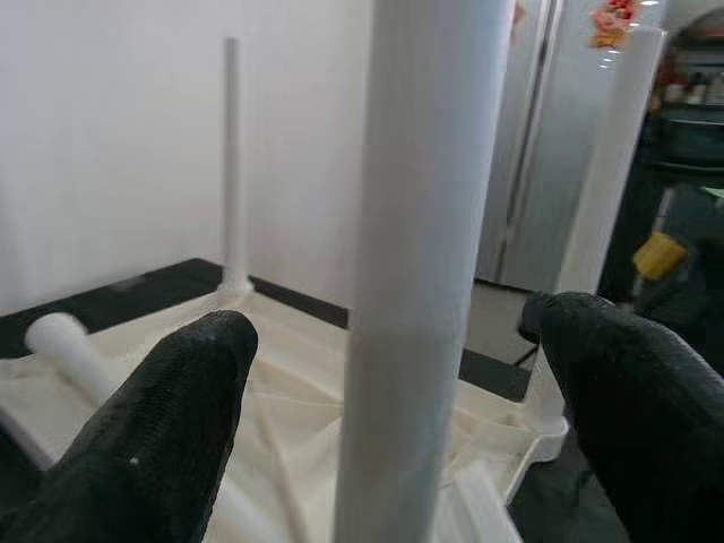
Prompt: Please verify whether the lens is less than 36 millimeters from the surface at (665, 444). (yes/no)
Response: No.

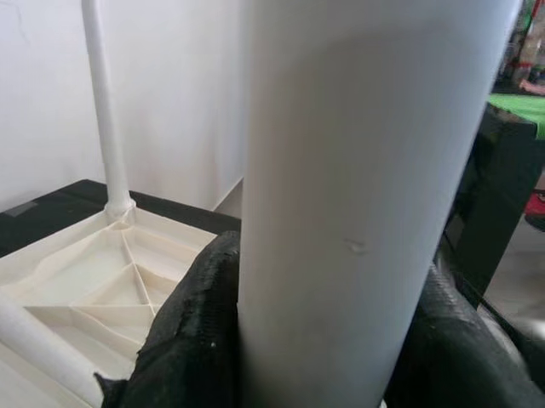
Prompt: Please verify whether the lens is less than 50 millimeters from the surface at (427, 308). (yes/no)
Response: No.

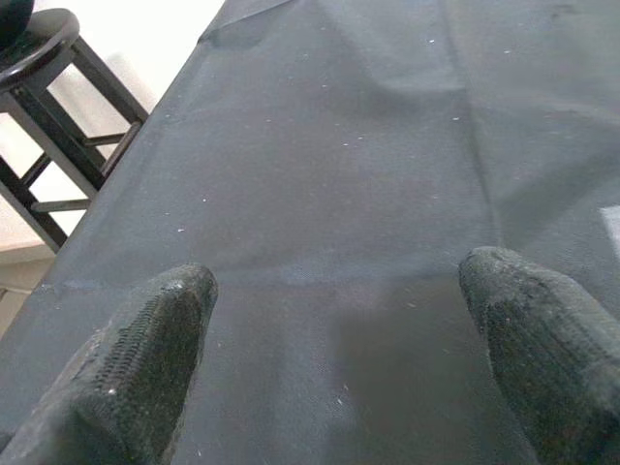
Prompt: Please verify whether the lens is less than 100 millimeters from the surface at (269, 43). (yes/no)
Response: No.

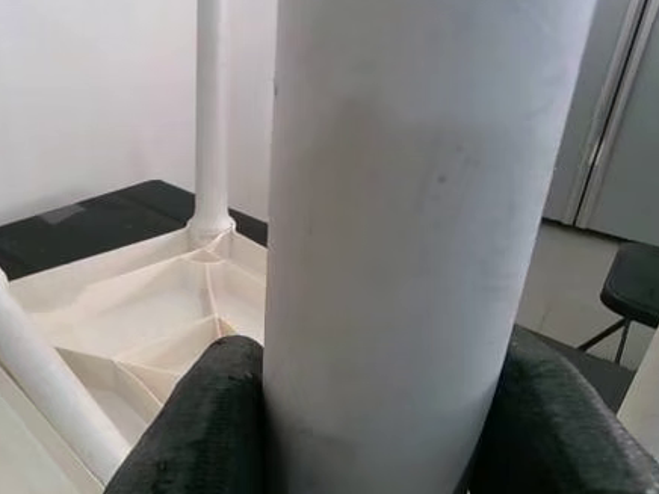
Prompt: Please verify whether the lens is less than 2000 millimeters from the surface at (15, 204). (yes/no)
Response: Yes.

